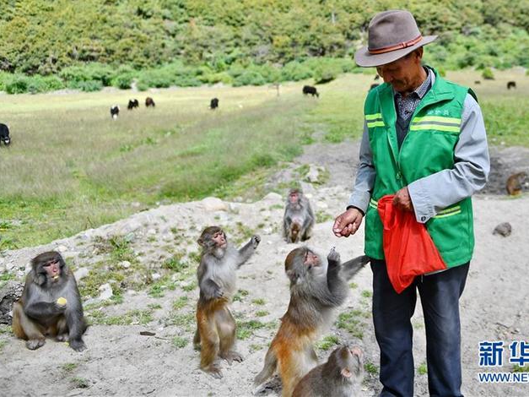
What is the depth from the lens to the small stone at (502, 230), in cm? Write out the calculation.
Opposite edges: (493, 229), (512, 229)
Physical size across the view ~ 26.5 cm
Size in the image = 512 - 493 = 19 px
Focal length ~ 520 px
Distance from the camera = focal length * physical size / size in the image = 520 * 26.5 / 19 = 725.3 cm
